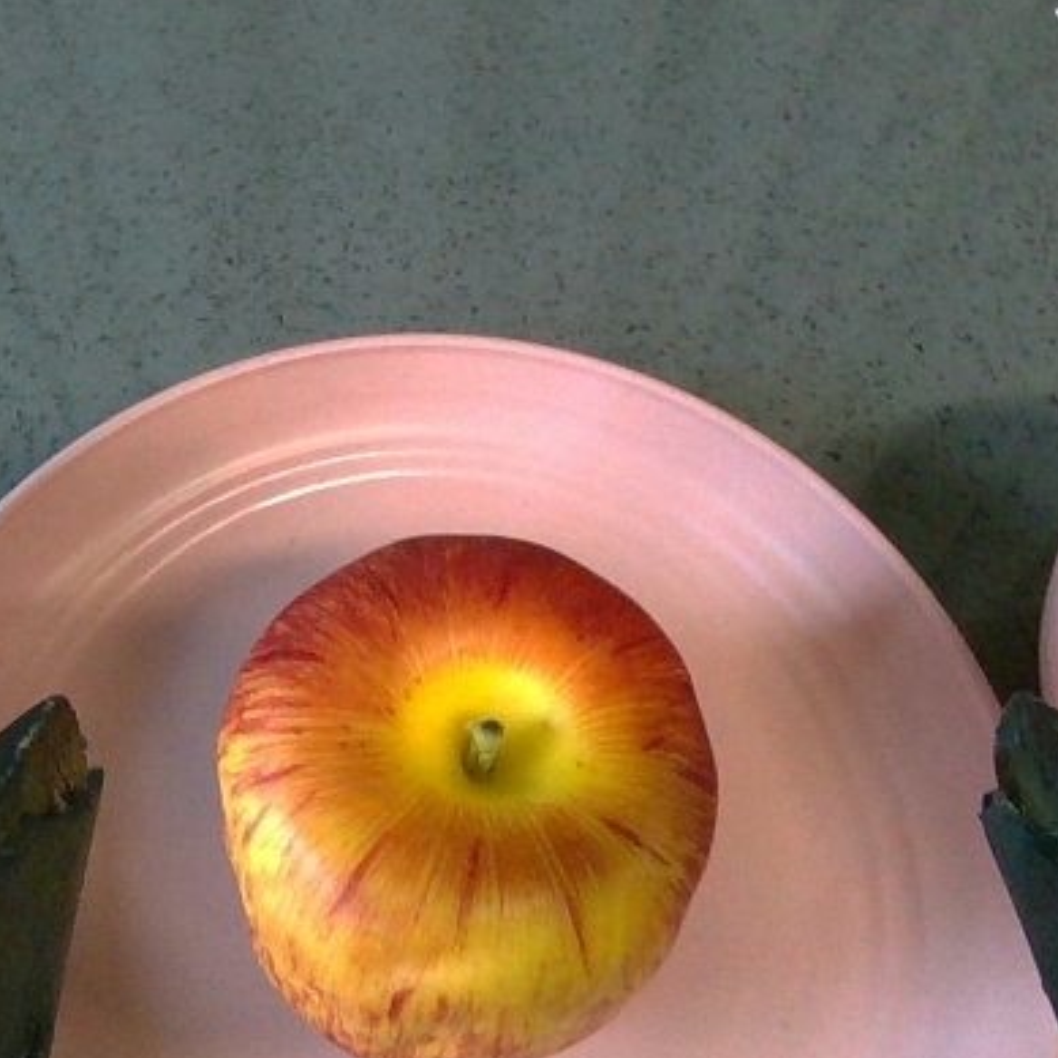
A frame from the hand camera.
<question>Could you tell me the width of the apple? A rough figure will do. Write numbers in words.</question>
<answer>six centimetres</answer>
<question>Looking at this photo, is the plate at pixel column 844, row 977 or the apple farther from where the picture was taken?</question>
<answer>the plate</answer>
